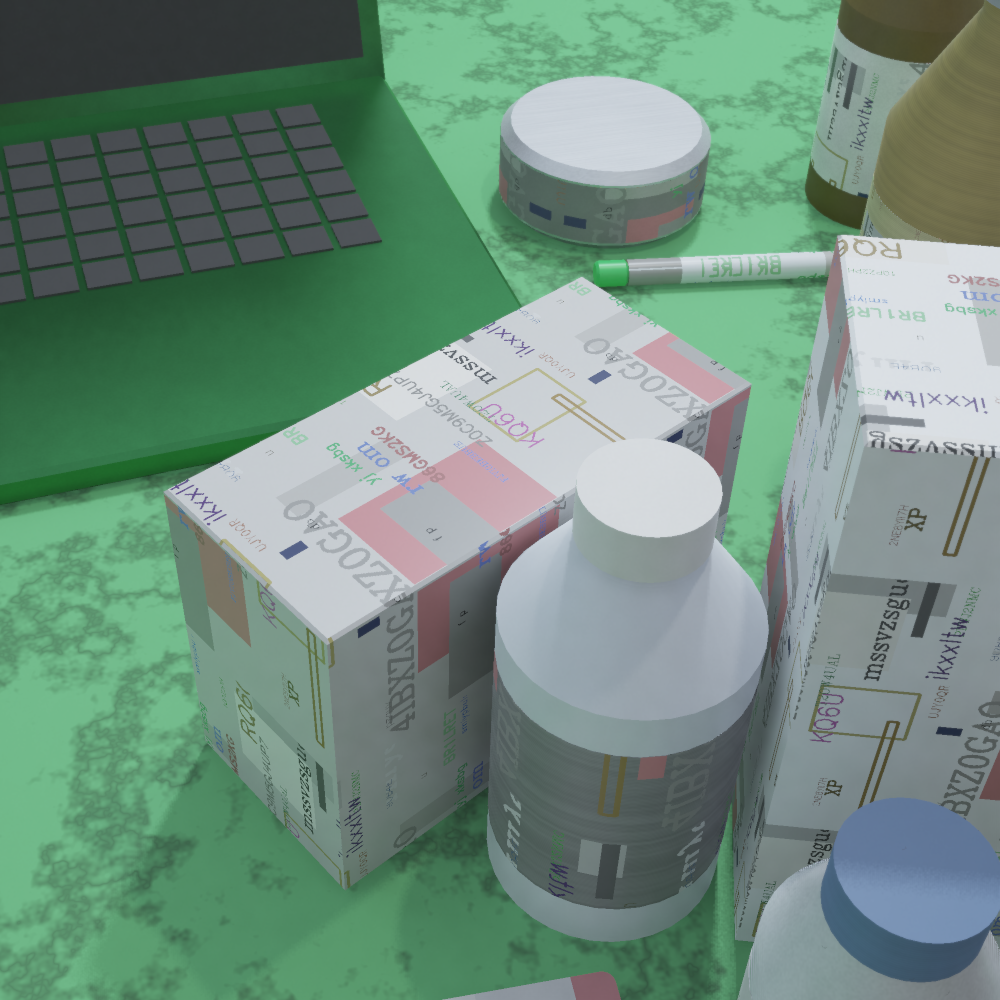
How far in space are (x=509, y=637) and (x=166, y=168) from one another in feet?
1.163

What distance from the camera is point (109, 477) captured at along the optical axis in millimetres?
480

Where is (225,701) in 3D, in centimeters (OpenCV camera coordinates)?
(-7.0, 5.2, 38.0)

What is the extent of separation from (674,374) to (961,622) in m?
0.120

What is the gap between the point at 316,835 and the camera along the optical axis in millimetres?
373

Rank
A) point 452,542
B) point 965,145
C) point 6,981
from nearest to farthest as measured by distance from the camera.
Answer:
point 452,542 → point 6,981 → point 965,145

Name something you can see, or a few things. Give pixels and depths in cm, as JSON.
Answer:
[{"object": "can", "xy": [603, 161], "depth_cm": 57.5}, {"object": "bottle", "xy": [621, 699], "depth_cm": 30.8}]

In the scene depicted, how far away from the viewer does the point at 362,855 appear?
37.2cm

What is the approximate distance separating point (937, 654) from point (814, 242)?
34.0 cm

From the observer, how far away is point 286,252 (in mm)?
563

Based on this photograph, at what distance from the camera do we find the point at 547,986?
358 mm

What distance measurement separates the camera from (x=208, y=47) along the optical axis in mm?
639

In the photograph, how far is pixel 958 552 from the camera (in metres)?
0.273

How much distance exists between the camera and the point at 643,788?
325 mm

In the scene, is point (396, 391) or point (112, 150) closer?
point (396, 391)

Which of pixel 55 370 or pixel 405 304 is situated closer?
pixel 55 370

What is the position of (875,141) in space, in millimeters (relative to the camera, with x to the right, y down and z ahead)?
(147, -140, 582)

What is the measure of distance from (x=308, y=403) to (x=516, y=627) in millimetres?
199
